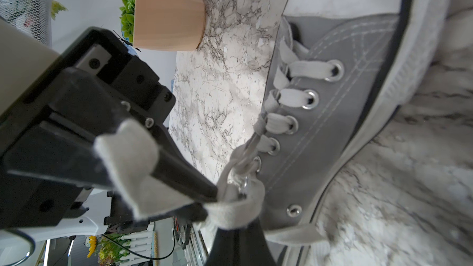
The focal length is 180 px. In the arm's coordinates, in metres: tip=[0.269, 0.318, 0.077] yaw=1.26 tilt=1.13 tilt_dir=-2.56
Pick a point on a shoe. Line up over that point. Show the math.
Shoe: pixel (362, 22)
Where the gripper would land: (262, 201)
Offset right in the image ≈ 0.055 m
Offset up in the image ≈ 0.082 m
Image right, in the arm's axes = (cos(yaw), sin(yaw)) = (cos(1.26), sin(1.26)) = (0.306, 0.952)
Image up, in the arm's axes = (-sin(yaw), cos(yaw)) = (-0.952, 0.306)
Move = offset right · image right + offset up · image up = 0.055 · (0.306, 0.952) + 0.082 · (-0.952, 0.306) = (-0.061, 0.077) m
Goal = tip + move = (0.269, 0.318) + (-0.061, 0.077) = (0.208, 0.395) m
Distance to move = √((-0.061)² + 0.077²) = 0.098 m
Lined up to begin with (within 0.02 m)? 0.098 ≥ 0.02, so no
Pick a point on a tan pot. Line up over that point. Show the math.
Tan pot: pixel (170, 14)
Where the gripper would land: (262, 201)
Offset right in the image ≈ -0.219 m
Offset up in the image ≈ 0.230 m
Image right, in the arm's axes = (cos(yaw), sin(yaw)) = (cos(1.26), sin(1.26)) = (0.306, 0.952)
Image up, in the arm's axes = (-sin(yaw), cos(yaw)) = (-0.952, 0.306)
Move = offset right · image right + offset up · image up = -0.219 · (0.306, 0.952) + 0.230 · (-0.952, 0.306) = (-0.286, -0.138) m
Goal = tip + move = (0.269, 0.318) + (-0.286, -0.138) = (-0.017, 0.180) m
Distance to move = √((-0.286)² + (-0.138)²) = 0.318 m
Lined up to begin with (within 0.02 m)? 0.318 ≥ 0.02, so no
